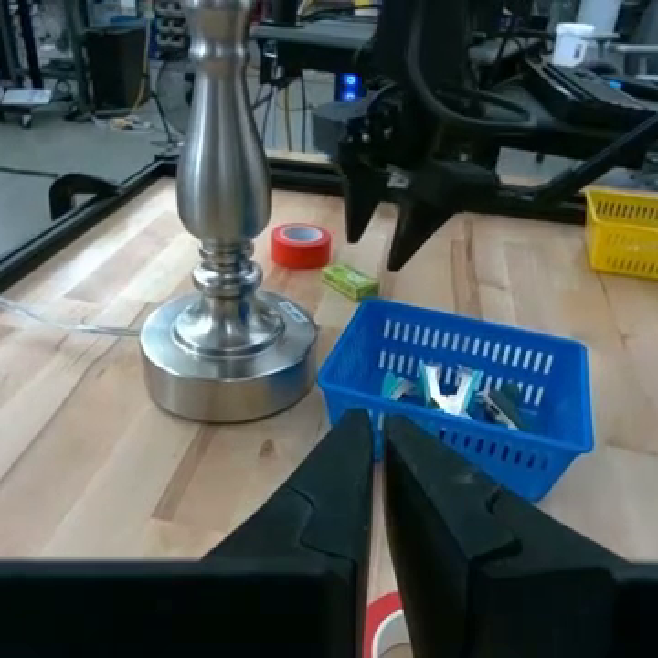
<question>right shift needed to reach the blue bin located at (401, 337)? (yes/no)</question>
<answer>yes</answer>
<question>gripper pushed 43 cm where it points... still short of the blue bin? (yes/no)</question>
<answer>no</answer>
